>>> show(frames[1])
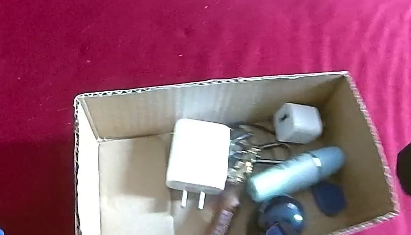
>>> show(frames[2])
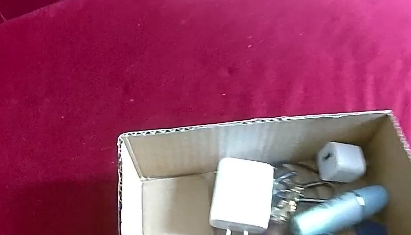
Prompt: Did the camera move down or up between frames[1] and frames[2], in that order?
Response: Up

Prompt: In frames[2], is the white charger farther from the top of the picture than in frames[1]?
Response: Yes

